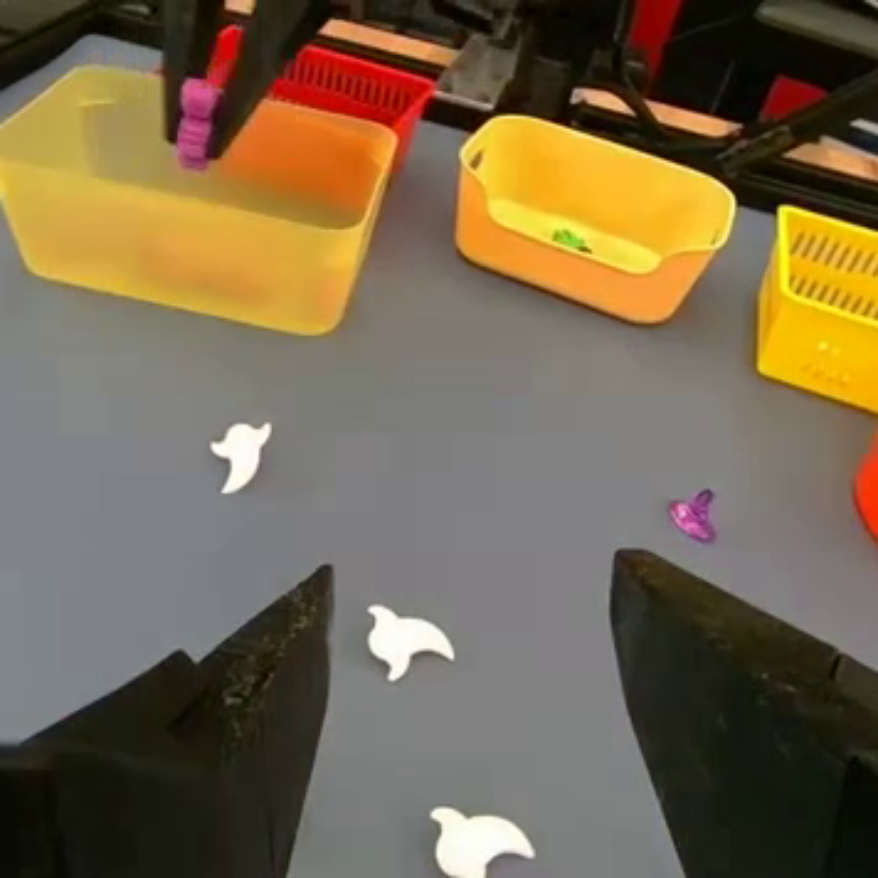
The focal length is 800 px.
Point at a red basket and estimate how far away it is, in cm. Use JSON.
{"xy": [329, 82], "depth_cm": 54.6}
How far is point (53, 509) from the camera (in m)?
0.309
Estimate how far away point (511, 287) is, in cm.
46.8
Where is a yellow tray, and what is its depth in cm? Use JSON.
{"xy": [230, 242], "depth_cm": 37.0}
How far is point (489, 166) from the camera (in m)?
0.500
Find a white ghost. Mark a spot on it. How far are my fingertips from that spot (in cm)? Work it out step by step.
Where the fingertips would meet: at (456, 591), depth: about 11.0 cm
White ghost: at (405, 637), depth: about 28.3 cm
Forward = object depth - fingertip depth = 28.3 - 11.0 = 17.3 cm
Right of the fingertips: about -0.2 cm
Down from the fingertips: about 4.7 cm
Straight-line distance = sqrt(forward^2 + right^2 + down^2) = sqrt(17.3^2 + (-0.2)^2 + 4.7^2) = 17.9 cm
